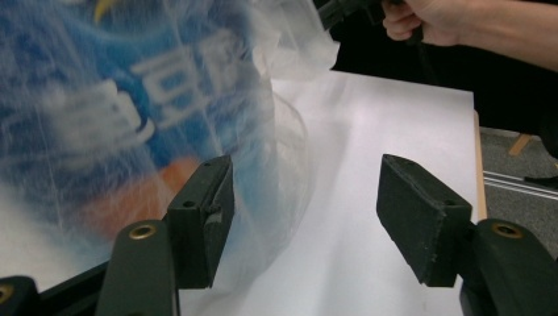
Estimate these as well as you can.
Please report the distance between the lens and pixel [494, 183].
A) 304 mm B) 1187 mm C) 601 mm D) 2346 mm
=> B) 1187 mm
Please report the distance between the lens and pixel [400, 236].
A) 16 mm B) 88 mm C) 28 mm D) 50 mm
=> B) 88 mm
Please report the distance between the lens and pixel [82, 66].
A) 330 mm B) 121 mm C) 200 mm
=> B) 121 mm
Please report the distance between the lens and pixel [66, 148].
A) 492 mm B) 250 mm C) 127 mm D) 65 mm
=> C) 127 mm
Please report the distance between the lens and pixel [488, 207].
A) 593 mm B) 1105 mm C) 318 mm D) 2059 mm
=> B) 1105 mm
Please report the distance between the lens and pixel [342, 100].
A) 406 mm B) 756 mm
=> A) 406 mm
